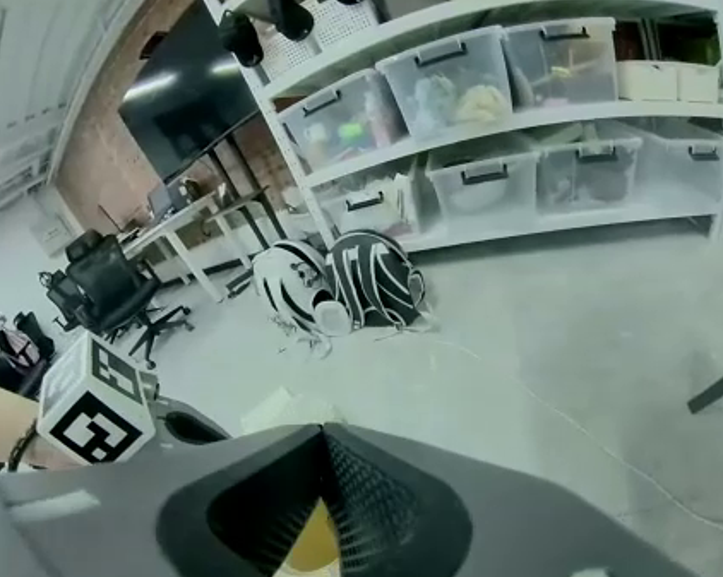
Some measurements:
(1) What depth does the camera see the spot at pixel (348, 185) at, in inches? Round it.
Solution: Close to 47 inches.
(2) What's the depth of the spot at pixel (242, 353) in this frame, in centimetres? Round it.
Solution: Estimated at 123 centimetres.
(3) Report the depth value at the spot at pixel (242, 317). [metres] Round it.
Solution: That's 1.55 metres.
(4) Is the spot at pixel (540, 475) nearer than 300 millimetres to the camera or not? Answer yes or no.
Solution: No.
